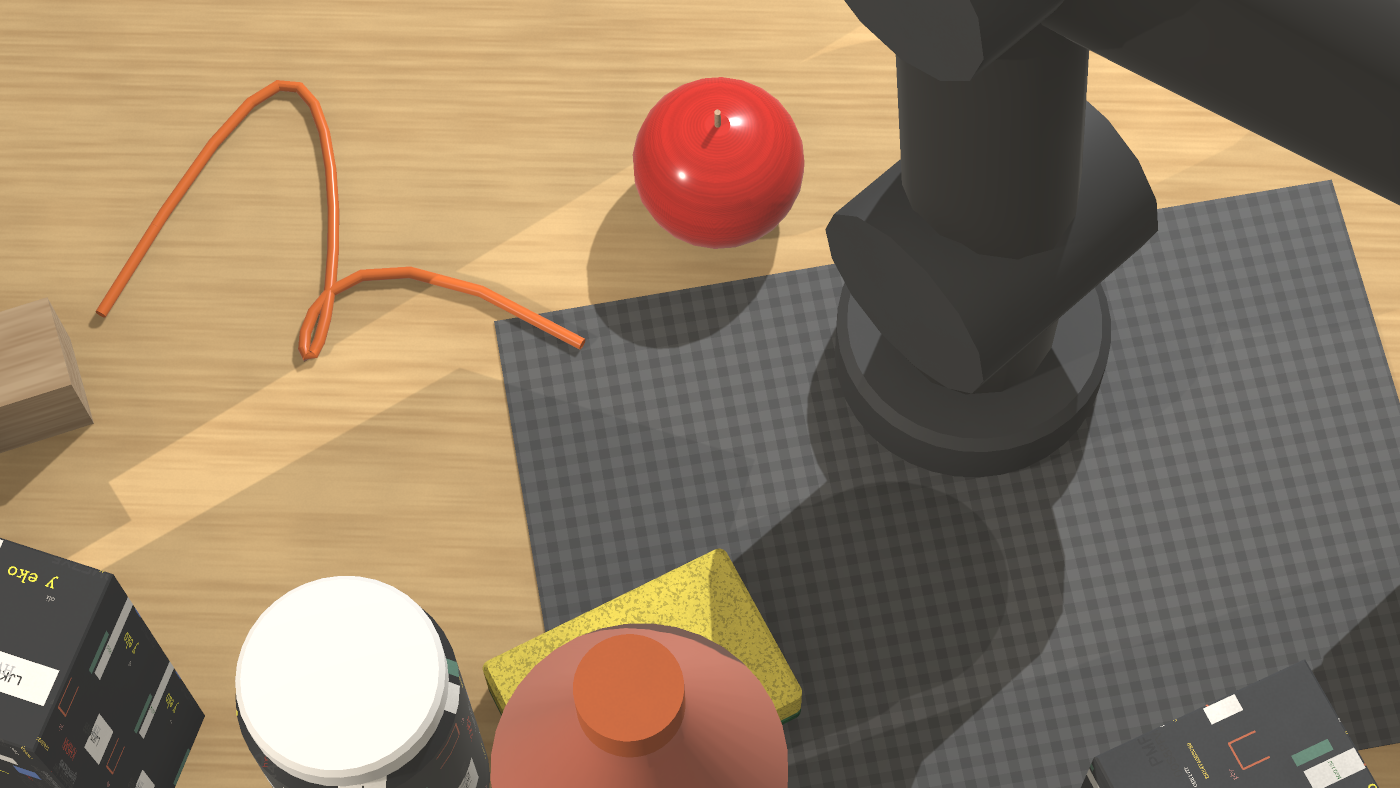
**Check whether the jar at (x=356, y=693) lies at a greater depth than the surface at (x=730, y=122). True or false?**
False

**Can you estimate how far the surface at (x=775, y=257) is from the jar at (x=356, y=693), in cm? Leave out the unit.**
30.7

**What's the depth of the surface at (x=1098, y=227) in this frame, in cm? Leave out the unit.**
97.3

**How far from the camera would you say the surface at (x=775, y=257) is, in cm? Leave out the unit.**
112.7

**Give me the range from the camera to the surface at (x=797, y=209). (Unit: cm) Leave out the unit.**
113.5

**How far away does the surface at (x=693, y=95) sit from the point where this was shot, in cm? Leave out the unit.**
108.8

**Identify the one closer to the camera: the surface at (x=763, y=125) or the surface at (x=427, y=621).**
surface at (x=427, y=621)

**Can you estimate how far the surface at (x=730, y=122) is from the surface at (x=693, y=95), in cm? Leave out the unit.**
2.1

